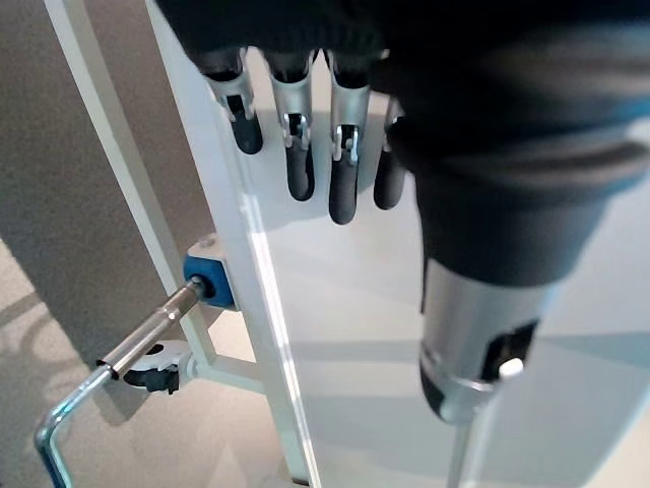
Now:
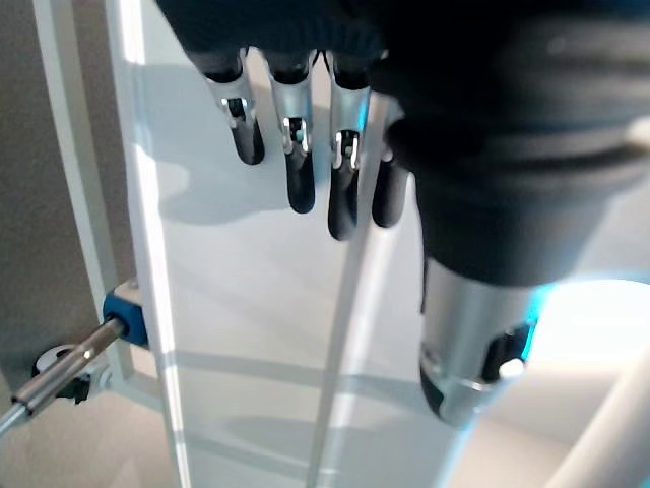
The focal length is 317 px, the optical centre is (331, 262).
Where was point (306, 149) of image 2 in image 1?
moved
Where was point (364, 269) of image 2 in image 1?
hidden
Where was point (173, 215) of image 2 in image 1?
hidden
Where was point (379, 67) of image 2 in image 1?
on the gripper
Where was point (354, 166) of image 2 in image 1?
moved
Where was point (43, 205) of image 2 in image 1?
[97, 209]
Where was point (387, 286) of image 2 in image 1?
hidden
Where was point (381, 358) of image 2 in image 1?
hidden
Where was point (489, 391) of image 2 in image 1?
on the gripper
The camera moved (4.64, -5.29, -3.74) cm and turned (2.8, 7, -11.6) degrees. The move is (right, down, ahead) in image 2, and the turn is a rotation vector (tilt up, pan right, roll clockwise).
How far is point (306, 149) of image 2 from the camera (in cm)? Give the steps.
Same point in image 1: it moved, so can't triangulate
Estimated depth: about 13.9 cm
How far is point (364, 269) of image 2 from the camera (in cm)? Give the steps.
Same point in image 1: hidden, so can't triangulate
Estimated depth: about 17.2 cm
